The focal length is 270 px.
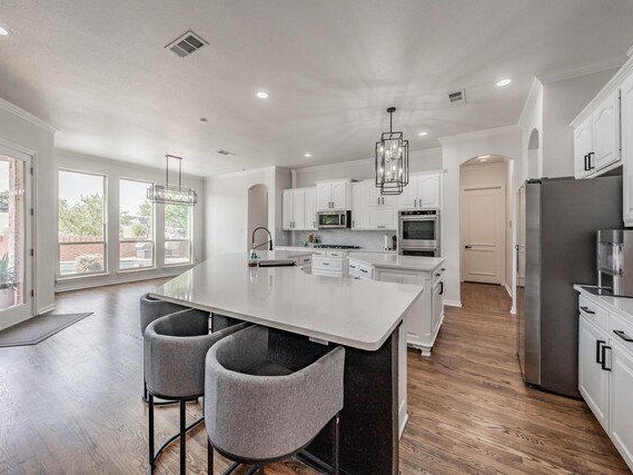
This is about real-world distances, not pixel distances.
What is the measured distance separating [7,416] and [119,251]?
5324mm

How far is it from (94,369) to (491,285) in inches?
284

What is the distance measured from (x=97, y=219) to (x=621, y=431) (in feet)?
26.9

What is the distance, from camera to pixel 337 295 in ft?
5.15

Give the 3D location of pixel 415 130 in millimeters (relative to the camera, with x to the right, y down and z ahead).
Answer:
(1569, -1684, 4273)

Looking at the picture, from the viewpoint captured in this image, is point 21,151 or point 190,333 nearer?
point 190,333

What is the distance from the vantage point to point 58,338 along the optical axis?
3305 mm

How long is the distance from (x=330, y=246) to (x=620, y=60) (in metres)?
4.87

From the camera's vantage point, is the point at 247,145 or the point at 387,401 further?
the point at 247,145

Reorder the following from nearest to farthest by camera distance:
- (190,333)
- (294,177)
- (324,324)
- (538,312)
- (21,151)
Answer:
(324,324), (190,333), (538,312), (21,151), (294,177)

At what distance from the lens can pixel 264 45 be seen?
2322 mm

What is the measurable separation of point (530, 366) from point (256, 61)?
3.56 m

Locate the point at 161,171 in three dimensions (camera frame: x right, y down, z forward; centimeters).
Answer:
(-406, -173, 733)

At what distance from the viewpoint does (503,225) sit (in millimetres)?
6222

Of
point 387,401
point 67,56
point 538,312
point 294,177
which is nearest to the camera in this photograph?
point 387,401

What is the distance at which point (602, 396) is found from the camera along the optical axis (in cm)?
163

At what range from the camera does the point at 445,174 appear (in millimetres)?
4638

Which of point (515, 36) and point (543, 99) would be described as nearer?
point (515, 36)

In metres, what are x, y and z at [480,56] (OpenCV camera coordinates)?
(1.46, -1.62, 2.40)

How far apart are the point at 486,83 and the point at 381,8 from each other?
1.69 metres

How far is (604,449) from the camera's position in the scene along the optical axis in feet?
5.13

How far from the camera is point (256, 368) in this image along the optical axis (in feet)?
4.33

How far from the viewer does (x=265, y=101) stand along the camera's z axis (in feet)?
11.0
